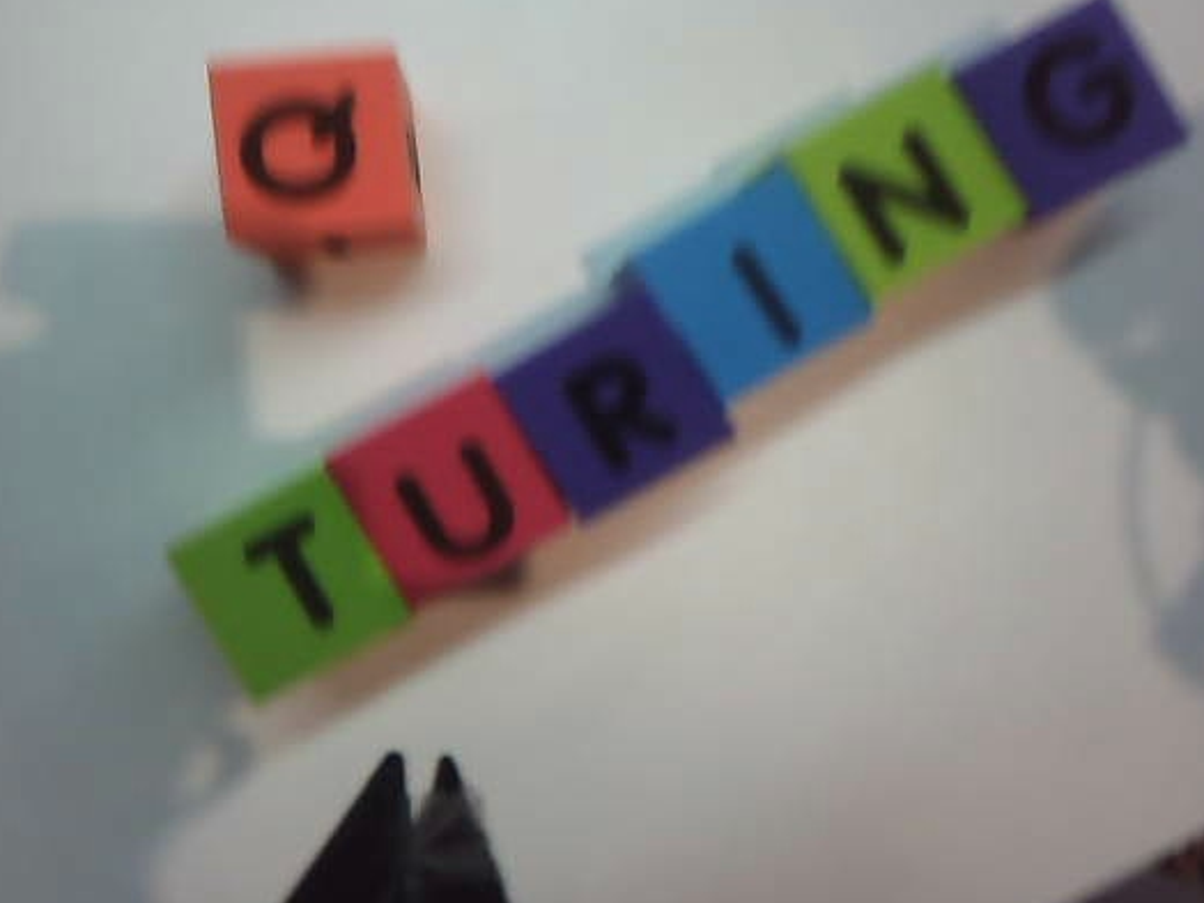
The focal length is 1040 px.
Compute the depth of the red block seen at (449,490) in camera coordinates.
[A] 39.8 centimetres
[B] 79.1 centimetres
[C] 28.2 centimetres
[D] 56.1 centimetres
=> C
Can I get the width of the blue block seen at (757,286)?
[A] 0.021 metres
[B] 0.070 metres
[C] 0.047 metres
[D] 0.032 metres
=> C
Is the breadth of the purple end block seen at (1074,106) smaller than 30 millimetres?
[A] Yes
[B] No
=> B
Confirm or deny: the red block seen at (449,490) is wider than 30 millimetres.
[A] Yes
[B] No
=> A
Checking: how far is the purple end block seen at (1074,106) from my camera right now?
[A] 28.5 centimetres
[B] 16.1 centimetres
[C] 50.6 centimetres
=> A
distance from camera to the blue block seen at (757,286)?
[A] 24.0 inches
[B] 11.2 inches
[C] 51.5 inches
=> B
